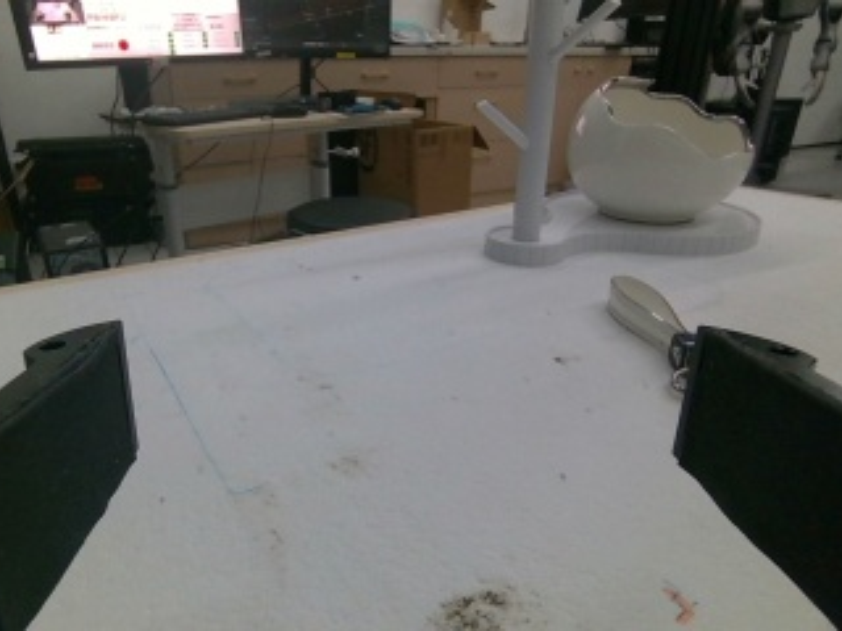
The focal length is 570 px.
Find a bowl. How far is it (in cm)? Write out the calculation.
Location: (659, 153)
Edge pixels: (575, 126), (733, 191)
Size in the image = √((733 − 575)² + (191 − 126)²) = 171 px
True size ≈ 12.6 cm
Distance = focal length × true size / size in the image = 570 × 12.6 / 171 = 42.0 cm
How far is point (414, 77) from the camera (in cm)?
265.6
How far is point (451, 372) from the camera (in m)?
0.27
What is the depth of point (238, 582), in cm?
16.2
